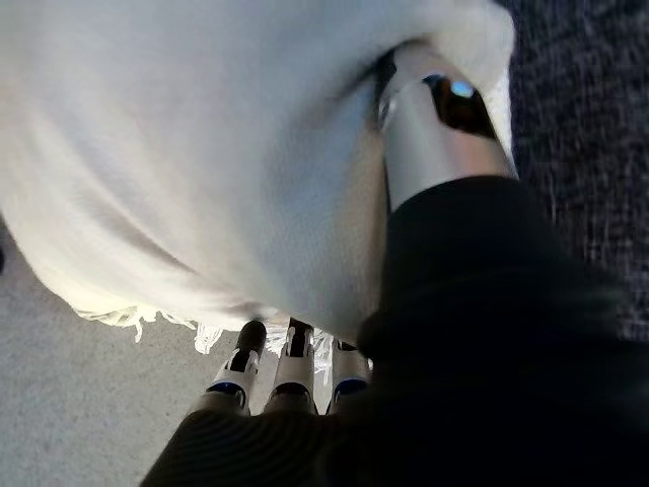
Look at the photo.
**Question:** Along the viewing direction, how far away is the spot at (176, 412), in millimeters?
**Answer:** 368

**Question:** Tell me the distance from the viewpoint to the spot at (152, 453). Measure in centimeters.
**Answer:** 36

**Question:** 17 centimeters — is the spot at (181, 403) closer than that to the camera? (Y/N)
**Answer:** N.

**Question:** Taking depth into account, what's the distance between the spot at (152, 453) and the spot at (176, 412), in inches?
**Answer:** 2

